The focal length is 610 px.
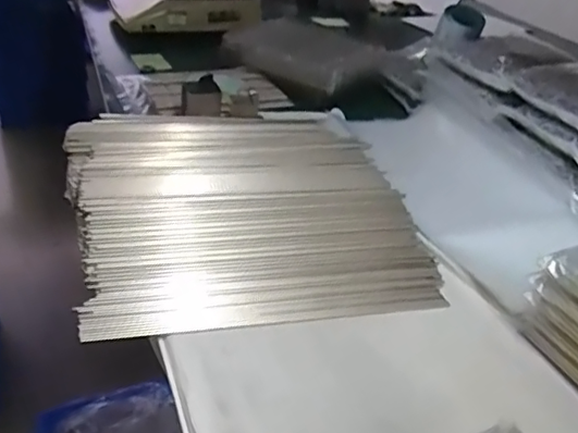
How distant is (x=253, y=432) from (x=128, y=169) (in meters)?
0.399

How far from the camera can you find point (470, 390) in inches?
22.49

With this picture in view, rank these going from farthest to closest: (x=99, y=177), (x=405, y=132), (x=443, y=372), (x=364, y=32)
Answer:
(x=364, y=32)
(x=405, y=132)
(x=99, y=177)
(x=443, y=372)

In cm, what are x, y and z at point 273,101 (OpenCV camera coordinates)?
(-2.8, -19.8, 106.8)

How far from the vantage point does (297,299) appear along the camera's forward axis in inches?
25.45

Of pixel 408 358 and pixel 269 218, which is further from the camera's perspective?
pixel 269 218

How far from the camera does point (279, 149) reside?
0.854 metres

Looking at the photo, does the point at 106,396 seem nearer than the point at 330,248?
No

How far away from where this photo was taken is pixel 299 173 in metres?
0.788

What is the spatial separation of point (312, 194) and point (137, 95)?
17.24 inches

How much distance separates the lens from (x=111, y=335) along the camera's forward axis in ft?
1.823

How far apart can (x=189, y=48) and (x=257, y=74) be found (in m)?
0.214

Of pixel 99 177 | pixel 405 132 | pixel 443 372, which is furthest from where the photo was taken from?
pixel 405 132

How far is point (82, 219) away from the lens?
65.0 centimetres

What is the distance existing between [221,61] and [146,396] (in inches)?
27.21

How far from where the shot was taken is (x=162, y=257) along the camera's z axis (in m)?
0.647

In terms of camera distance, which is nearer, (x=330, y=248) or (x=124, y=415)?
(x=330, y=248)

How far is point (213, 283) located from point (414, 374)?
21.6 cm

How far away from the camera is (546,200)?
821 millimetres

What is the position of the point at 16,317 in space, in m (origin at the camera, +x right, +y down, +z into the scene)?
(-0.676, 0.250, 1.470)

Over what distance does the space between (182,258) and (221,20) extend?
81.8 cm

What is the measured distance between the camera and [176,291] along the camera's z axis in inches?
24.36

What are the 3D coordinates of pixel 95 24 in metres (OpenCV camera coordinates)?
(-0.489, -0.484, 1.523)
